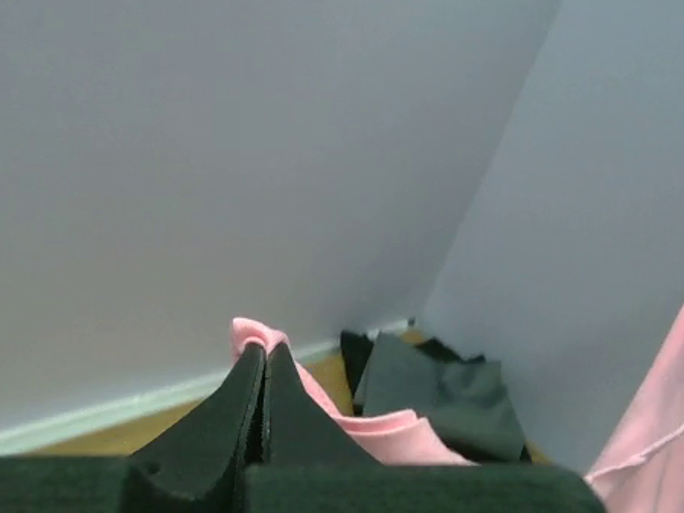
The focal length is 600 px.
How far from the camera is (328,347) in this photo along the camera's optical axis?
1019mm

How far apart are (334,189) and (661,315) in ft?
1.553

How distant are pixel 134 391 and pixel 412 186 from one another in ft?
1.659

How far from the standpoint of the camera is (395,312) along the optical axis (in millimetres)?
1114

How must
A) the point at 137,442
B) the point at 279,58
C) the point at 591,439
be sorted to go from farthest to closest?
the point at 591,439
the point at 137,442
the point at 279,58

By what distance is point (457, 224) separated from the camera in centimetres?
106.2

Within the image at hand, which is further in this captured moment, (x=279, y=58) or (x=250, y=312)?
(x=250, y=312)

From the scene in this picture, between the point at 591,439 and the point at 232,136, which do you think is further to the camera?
the point at 591,439

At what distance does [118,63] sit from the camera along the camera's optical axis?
0.541 meters

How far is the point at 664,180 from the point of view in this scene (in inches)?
31.86

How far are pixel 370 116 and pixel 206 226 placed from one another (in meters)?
0.255

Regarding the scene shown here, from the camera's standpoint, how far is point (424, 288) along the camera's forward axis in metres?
1.122

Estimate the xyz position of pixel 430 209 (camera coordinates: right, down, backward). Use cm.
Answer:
(14.2, -7.6, -98.9)

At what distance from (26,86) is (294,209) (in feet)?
1.219

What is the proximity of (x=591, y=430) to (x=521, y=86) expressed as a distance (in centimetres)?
53.6

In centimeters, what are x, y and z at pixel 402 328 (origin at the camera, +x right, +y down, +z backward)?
(11.5, 13.7, -114.9)

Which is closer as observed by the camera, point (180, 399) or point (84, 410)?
point (84, 410)

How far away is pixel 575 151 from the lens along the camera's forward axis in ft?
2.938

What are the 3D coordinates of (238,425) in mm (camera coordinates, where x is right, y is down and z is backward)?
(-16, 26, -89)

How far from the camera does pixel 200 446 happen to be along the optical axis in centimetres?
7.9

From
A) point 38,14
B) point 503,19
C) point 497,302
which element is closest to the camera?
point 38,14

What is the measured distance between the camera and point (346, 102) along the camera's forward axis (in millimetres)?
741

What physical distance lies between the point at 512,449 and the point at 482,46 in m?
0.566
